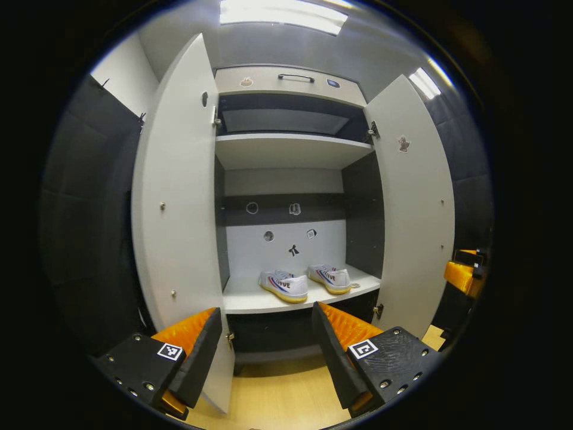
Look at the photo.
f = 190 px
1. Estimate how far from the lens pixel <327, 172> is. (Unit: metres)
0.777 metres
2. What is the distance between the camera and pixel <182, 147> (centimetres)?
23.0 centimetres
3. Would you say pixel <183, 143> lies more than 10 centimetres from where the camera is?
yep
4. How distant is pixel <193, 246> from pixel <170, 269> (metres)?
0.092 metres
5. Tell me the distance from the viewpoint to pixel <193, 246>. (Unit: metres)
0.269 metres
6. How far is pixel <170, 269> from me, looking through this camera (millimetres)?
179 millimetres
